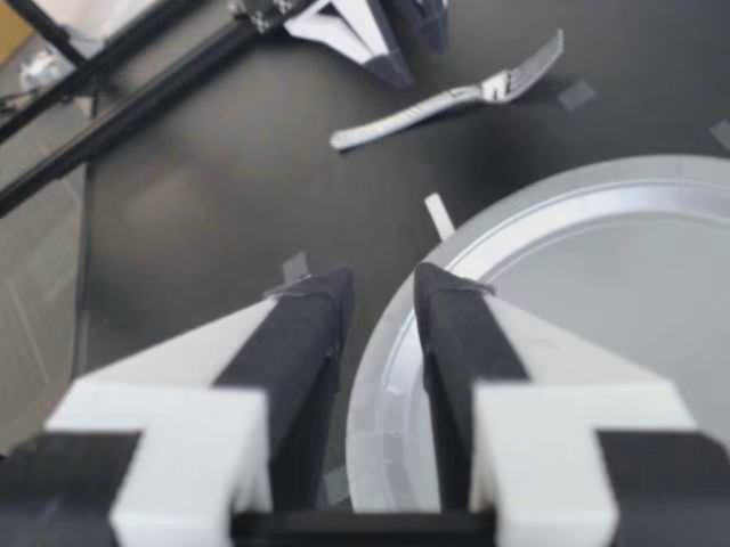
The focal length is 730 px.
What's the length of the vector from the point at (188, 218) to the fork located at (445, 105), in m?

0.238 m

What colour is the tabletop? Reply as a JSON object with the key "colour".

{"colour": "black"}

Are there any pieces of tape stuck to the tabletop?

Yes, several small pieces of tape are stuck to it.

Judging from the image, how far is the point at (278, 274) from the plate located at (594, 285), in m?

0.223 m

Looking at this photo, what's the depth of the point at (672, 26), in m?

0.435 m

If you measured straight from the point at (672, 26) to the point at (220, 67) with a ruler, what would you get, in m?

0.446 m

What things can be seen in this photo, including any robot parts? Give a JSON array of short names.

["fork", "round plate or tray", "black table", "black and white gripper fingers at the bottom", "another black and white gripper at the top", "black bars", "small pieces of tape"]

